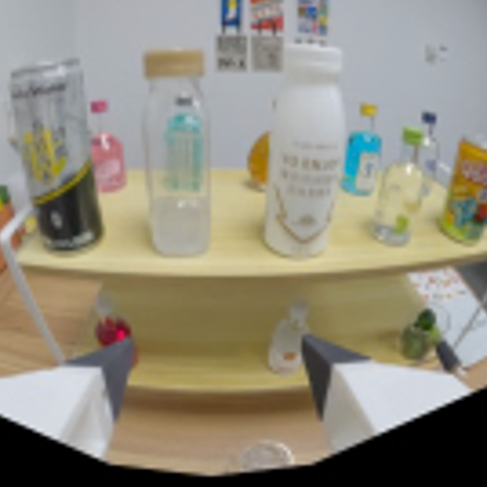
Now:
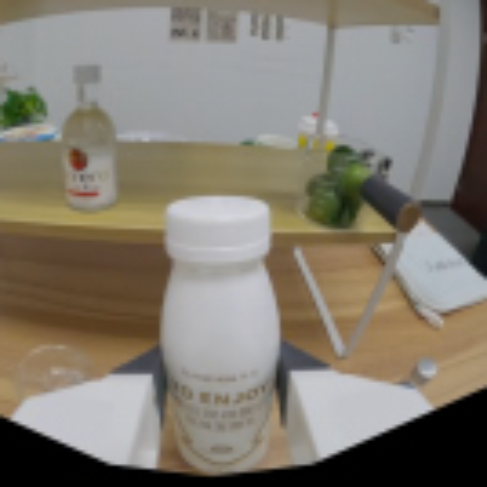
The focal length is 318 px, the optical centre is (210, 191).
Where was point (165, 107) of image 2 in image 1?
[215, 136]
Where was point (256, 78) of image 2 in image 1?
hidden
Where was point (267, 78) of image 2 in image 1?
hidden
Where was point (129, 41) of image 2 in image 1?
hidden
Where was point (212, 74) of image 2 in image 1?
[259, 103]
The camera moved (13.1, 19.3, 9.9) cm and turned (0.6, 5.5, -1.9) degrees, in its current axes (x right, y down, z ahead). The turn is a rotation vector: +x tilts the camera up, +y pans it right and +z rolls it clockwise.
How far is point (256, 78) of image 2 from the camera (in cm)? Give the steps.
Same point in image 1: hidden, so can't triangulate
Estimated depth ≈ 191.4 cm
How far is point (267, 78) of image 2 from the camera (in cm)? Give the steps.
Same point in image 1: hidden, so can't triangulate
Estimated depth ≈ 191.7 cm
